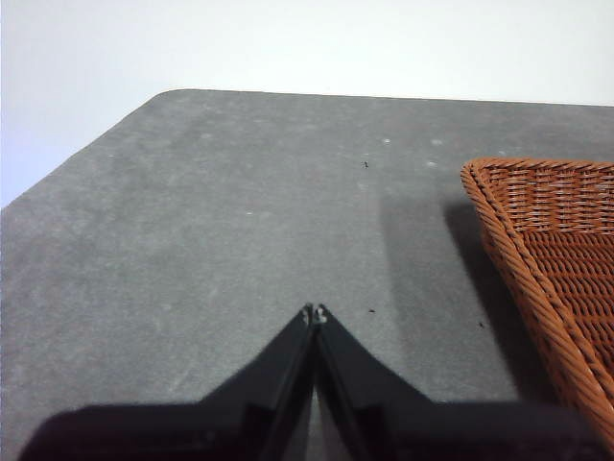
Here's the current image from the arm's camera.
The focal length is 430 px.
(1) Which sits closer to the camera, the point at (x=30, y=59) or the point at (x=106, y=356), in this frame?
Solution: the point at (x=106, y=356)
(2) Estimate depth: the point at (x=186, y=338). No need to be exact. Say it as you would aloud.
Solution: two hundred seventy-five millimetres
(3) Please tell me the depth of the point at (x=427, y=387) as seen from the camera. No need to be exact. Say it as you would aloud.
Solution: two hundred fifty-one millimetres
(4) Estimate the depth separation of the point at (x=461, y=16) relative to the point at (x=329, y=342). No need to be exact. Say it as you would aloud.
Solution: five hundred fifty-five millimetres
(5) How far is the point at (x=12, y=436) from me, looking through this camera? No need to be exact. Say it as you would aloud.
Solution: two hundred eighteen millimetres
